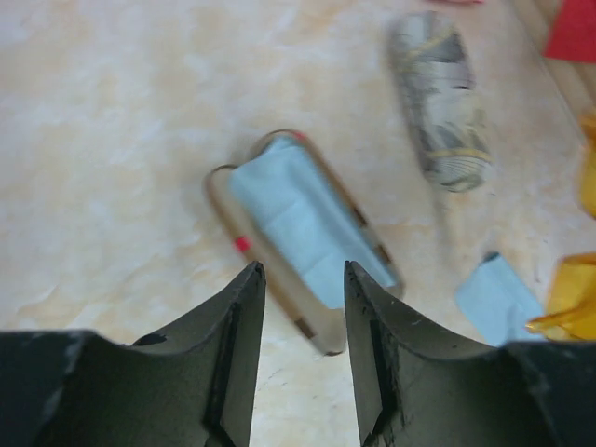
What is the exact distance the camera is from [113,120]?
272 mm

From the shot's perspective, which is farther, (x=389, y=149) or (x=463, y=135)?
(x=389, y=149)

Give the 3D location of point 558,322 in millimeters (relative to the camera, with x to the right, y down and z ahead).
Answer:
(147, 57, 207)

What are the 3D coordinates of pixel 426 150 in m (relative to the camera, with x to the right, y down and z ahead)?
(0.107, -0.063, 0.312)

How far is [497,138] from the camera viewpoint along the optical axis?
355mm

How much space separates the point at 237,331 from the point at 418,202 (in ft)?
0.903

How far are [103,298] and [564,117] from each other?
466mm

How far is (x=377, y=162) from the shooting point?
323mm

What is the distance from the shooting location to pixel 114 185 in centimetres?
27.0

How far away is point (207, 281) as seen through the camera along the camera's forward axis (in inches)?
11.12

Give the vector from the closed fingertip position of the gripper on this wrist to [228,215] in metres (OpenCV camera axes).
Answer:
(-0.049, -0.025, 0.088)

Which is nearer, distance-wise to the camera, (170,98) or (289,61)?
(170,98)

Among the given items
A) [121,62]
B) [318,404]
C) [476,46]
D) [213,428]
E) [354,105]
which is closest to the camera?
[213,428]

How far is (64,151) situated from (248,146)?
13.4cm

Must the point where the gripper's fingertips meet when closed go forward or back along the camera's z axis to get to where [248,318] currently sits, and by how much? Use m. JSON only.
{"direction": "back", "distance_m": 0.048}

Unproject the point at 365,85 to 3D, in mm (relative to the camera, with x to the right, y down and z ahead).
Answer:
(56, -124, 324)

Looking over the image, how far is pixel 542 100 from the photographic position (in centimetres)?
37.1

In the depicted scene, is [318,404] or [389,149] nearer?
[318,404]

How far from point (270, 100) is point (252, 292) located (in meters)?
0.227

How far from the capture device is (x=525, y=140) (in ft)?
1.194

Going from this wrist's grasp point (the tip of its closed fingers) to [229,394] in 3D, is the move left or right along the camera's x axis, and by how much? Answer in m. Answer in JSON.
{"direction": "left", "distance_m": 0.017}

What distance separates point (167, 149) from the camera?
28.0 cm

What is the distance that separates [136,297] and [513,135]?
14.77 inches

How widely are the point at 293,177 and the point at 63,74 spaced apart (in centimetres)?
18.6

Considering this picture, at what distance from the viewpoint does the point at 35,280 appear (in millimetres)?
254

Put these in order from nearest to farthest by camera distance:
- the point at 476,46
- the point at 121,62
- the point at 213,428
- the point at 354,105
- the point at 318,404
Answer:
the point at 213,428
the point at 121,62
the point at 318,404
the point at 354,105
the point at 476,46

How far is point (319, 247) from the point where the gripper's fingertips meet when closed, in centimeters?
13.7
